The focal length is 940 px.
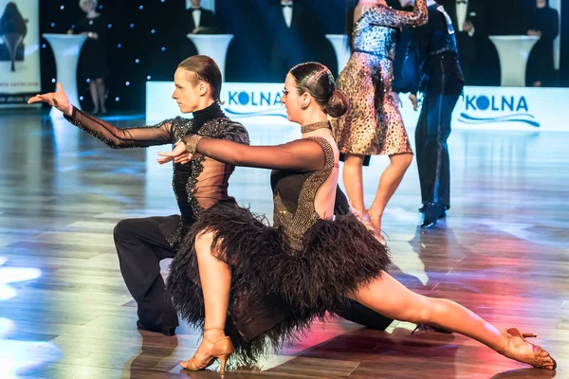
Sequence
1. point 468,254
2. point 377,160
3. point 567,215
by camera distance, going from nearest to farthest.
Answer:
point 468,254 < point 567,215 < point 377,160

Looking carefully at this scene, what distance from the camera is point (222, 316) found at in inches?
126

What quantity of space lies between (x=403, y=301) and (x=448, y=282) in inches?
55.0

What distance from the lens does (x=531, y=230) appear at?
5.84 meters

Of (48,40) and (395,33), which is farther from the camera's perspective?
(48,40)

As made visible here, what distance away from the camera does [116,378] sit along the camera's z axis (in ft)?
10.3

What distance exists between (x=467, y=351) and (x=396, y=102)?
100 inches

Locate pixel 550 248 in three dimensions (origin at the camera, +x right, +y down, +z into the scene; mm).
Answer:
(1508, 336, 5312)

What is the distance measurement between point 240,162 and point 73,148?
7965 millimetres

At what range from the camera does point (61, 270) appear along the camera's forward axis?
186 inches

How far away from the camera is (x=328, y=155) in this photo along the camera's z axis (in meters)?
3.18

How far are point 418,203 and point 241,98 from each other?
25.0 ft

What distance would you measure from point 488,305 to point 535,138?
314 inches

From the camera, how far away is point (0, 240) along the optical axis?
548 cm

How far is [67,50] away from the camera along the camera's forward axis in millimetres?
15102

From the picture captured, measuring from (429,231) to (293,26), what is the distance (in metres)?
11.8

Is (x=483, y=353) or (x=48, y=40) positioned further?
(x=48, y=40)

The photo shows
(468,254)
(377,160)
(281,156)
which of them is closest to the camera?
(281,156)

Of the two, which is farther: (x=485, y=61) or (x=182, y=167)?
(x=485, y=61)

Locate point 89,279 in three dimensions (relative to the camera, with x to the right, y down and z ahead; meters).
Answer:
(-0.94, 0.44, 4.54)

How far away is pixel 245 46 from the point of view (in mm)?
17797

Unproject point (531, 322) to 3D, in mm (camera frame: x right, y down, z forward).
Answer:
(1009, 544, 3828)

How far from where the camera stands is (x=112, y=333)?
12.1 ft
